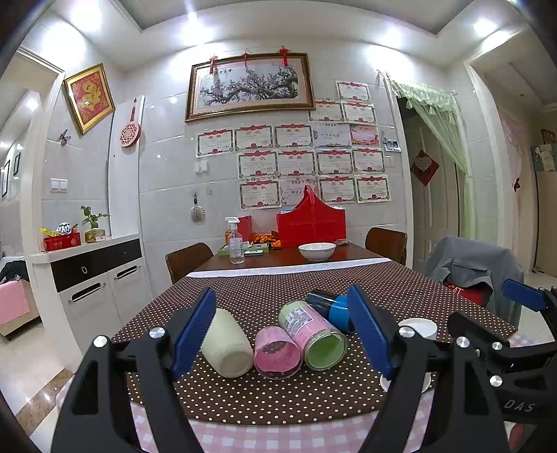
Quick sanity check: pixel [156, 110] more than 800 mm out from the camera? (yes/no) yes
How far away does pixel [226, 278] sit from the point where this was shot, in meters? approx. 0.754 m
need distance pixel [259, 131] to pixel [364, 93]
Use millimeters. approx. 927 mm
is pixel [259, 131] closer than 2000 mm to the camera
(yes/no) yes
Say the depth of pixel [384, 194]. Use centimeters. approx. 147.1 cm
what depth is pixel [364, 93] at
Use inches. approx. 54.4 in
